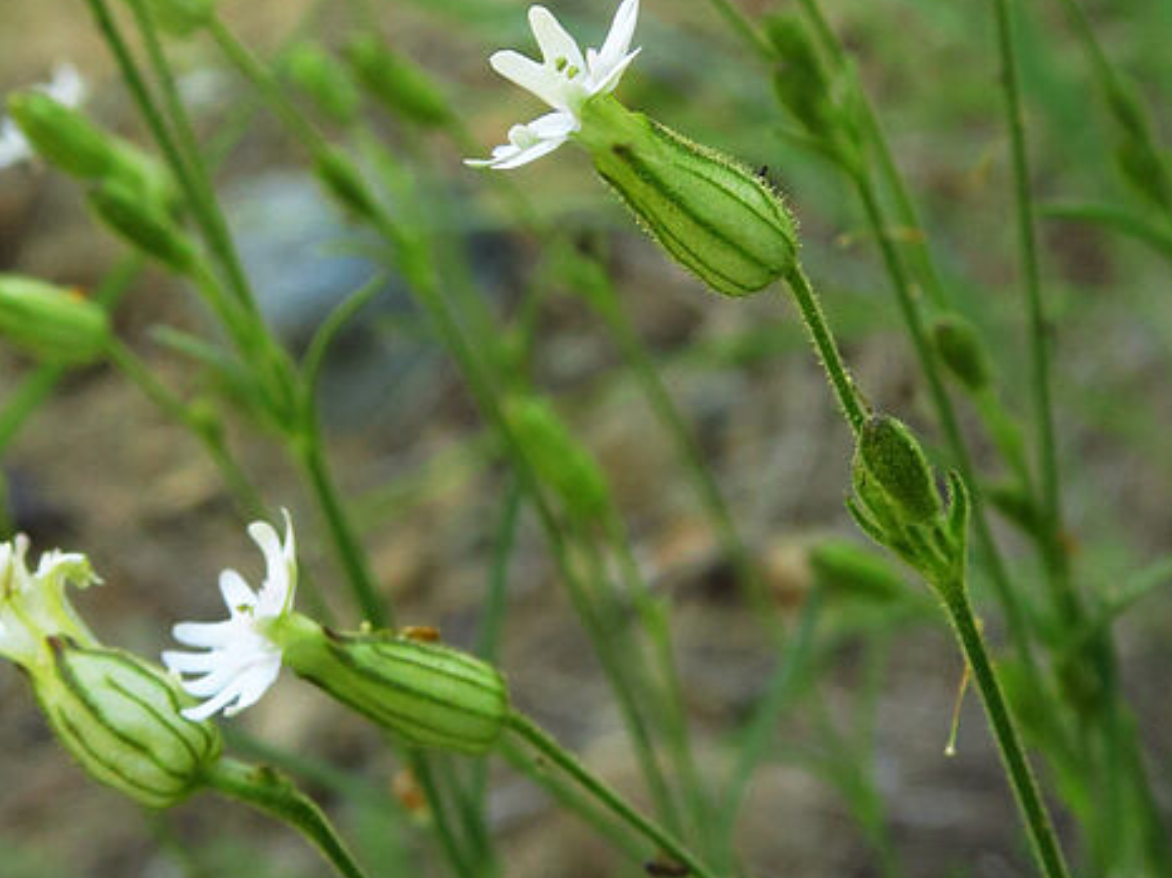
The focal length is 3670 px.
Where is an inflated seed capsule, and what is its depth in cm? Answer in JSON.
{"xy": [406, 685], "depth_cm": 17.9}
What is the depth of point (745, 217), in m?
0.167
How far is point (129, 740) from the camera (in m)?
0.173
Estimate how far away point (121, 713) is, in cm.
17.3
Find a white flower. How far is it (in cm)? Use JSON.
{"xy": [240, 635], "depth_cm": 17.7}
